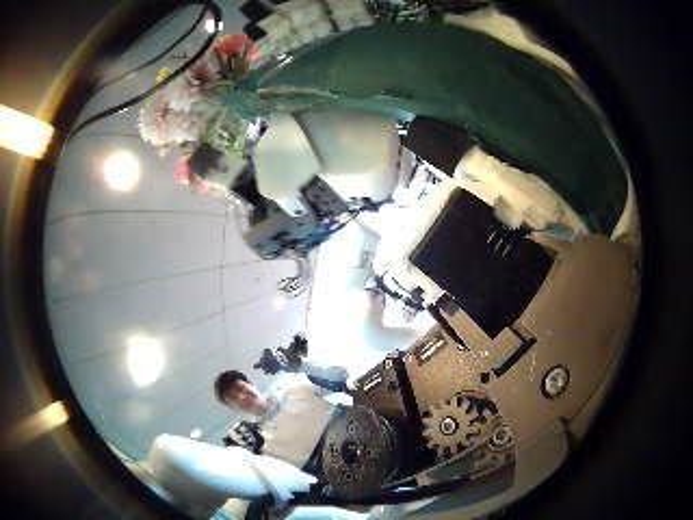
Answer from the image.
Give me the depth of the spot at pixel column 226, row 222. (in m) Return JSON.
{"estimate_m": 1.45}
Give me the range from the camera to the spot at pixel column 224, row 217. (in m) Return JSON.
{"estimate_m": 1.41}
quick check: the spot at pixel column 195, row 232 or the spot at pixel column 254, row 306 closer to cam? Return JSON.
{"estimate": "spot at pixel column 195, row 232"}
Between the spot at pixel column 260, row 343 and the spot at pixel column 200, row 287, which is further from where the shot was taken? Return JSON.
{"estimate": "spot at pixel column 260, row 343"}
How far does the camera sit from the spot at pixel column 271, row 304? (in m) Return JSON.
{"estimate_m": 2.38}
